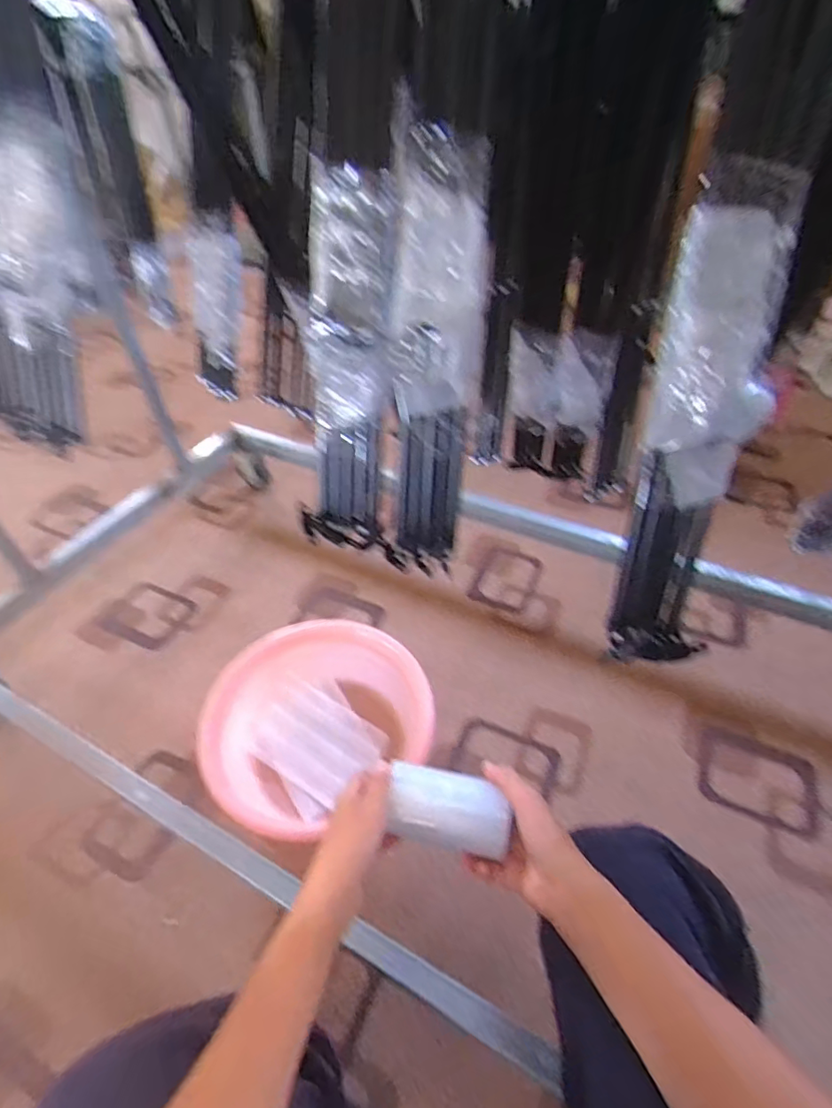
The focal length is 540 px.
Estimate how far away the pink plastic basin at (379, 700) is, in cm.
91.6
